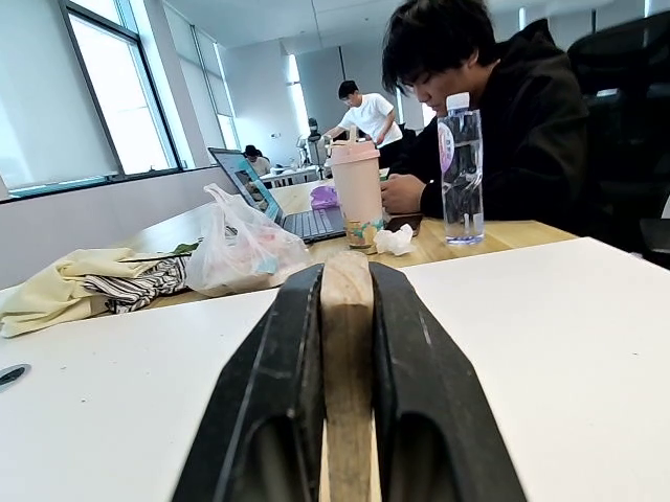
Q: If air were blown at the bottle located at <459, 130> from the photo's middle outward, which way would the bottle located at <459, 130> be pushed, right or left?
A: right
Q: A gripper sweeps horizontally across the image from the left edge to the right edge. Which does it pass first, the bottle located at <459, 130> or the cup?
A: the cup
